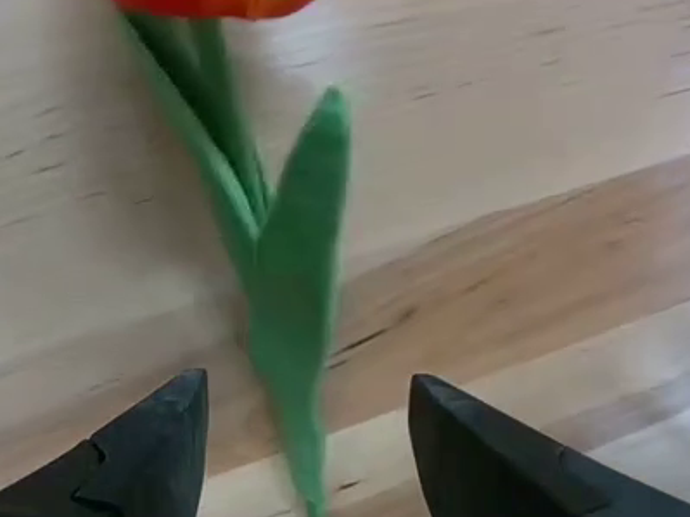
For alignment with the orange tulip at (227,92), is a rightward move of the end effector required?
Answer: no
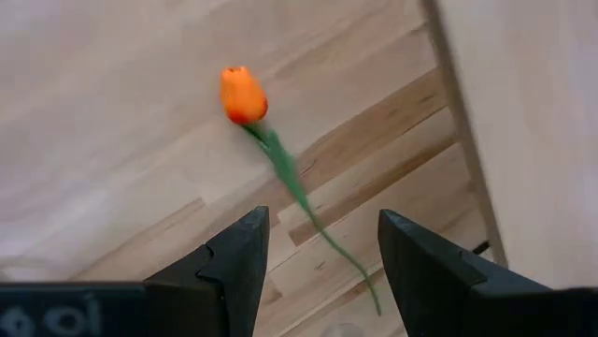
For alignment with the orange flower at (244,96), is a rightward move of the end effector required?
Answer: no
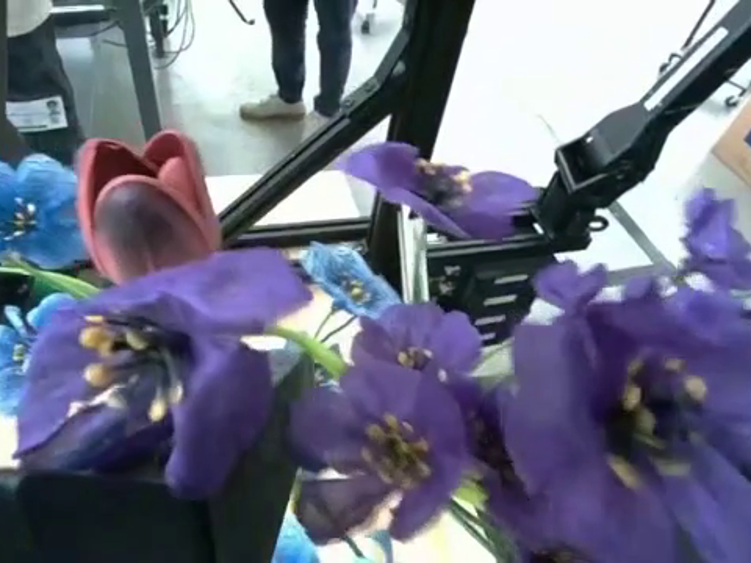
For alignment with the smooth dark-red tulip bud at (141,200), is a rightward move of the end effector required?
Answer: no
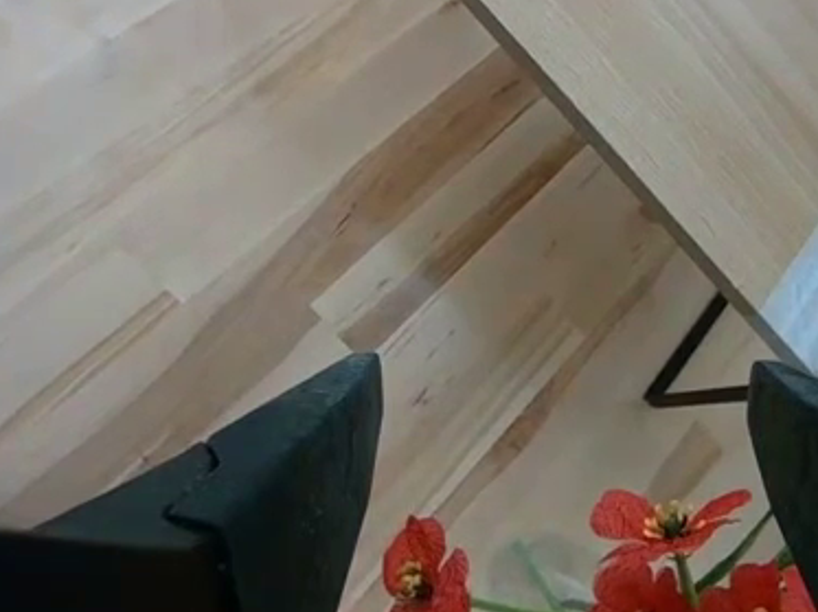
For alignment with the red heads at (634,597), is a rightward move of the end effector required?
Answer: yes
